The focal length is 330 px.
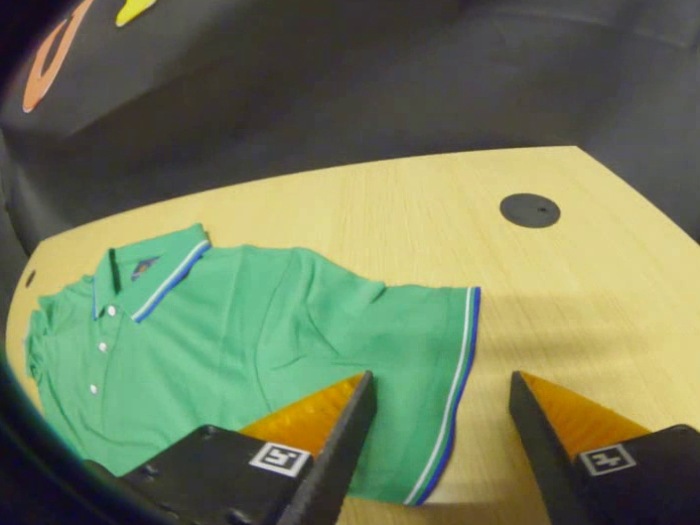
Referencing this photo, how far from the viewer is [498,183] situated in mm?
268

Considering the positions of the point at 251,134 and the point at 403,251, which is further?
the point at 251,134

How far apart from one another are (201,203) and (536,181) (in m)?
0.394

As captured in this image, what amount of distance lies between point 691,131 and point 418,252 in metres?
0.396

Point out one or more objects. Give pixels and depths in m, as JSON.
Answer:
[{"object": "green short-sleeved polo shirt", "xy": [243, 341], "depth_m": 0.185}, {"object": "pale wooden table", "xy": [621, 292], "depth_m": 0.148}]

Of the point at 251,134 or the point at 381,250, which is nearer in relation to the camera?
the point at 381,250

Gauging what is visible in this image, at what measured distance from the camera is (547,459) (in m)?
0.068

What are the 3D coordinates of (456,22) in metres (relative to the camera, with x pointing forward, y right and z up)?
(0.221, 0.083, 0.276)

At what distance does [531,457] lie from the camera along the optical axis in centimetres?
8.4

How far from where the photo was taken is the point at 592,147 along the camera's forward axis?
11.54 inches

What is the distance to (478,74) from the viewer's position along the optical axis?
267mm

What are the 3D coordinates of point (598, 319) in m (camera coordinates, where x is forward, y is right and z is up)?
(0.141, 0.140, -0.042)

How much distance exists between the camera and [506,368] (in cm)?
14.0

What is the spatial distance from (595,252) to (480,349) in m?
0.125

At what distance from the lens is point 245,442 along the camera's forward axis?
0.263ft

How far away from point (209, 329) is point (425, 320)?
14.2 centimetres

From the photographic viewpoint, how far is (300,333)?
188mm

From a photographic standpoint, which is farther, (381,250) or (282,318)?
(381,250)
